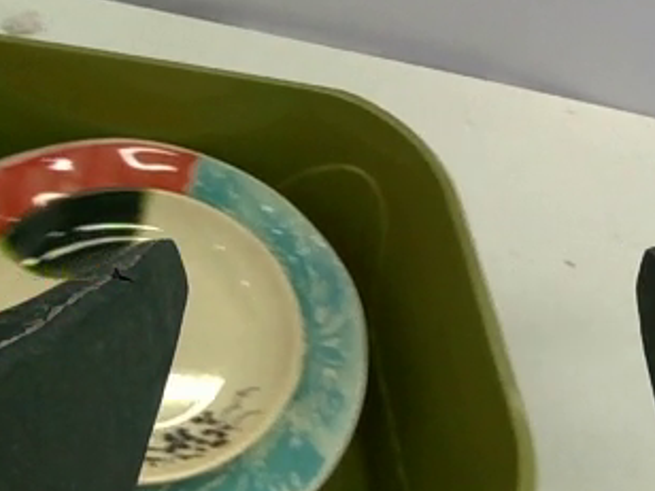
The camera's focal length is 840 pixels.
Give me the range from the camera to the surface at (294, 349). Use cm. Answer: 42.1
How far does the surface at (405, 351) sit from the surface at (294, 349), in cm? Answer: 6.9
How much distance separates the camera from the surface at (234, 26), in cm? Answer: 72.3
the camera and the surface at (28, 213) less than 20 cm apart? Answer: nope
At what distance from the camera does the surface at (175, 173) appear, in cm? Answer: 45.7
